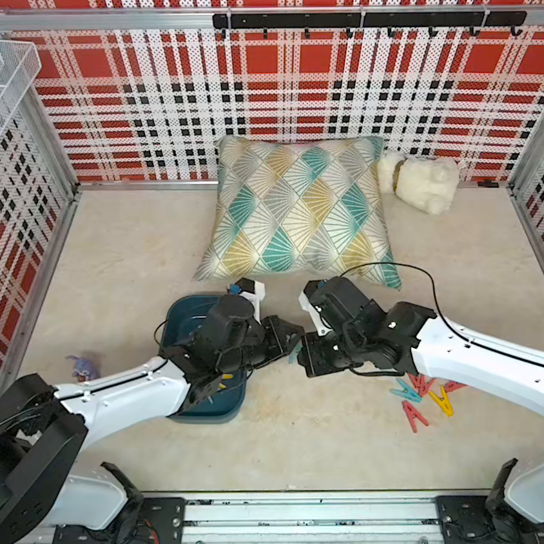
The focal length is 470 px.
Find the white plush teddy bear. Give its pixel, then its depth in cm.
(419, 186), 112.5 cm
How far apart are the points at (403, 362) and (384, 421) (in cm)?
33.6
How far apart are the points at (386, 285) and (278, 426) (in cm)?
33.7
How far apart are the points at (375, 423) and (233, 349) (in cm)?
34.8
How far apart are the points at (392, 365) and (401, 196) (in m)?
0.648
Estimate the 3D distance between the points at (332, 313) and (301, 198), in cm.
37.3
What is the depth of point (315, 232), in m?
0.941
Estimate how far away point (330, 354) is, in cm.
70.4
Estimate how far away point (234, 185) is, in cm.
106.5
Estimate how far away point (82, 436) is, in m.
0.438
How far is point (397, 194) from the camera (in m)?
1.169
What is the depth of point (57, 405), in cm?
46.8
